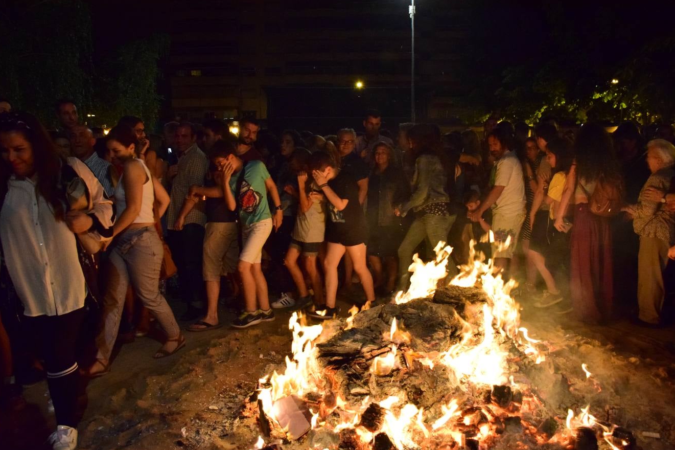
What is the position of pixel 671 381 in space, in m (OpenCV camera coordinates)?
(3.13, 1.47, 4.53)

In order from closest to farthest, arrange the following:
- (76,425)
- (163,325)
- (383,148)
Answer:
(76,425) < (163,325) < (383,148)

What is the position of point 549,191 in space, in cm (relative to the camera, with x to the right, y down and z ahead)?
(283, -45, 645)

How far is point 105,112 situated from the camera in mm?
24491

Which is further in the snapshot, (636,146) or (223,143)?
(636,146)

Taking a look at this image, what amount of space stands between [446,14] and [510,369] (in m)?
53.5

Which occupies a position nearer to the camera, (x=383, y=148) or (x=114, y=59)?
(x=383, y=148)

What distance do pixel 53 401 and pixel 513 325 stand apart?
4111 mm

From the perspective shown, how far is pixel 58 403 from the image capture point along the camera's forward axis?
375 centimetres

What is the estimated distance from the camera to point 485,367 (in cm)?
421

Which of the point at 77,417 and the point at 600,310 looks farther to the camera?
the point at 600,310

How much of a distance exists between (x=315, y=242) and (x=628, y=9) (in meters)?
12.5

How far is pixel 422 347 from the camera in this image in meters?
4.08

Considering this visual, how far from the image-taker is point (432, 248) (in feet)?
21.4

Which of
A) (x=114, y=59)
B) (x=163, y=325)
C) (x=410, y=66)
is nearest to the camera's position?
(x=163, y=325)

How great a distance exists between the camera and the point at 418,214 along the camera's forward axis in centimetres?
643

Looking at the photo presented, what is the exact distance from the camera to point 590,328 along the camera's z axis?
19.1ft

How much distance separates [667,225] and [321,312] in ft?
13.9

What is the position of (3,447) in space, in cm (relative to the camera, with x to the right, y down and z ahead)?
(-268, 179, 389)

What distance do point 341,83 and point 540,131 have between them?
46226 millimetres

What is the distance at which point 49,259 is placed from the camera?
11.8 ft

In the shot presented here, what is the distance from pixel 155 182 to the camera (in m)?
5.19

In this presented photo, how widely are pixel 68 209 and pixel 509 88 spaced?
2196 centimetres
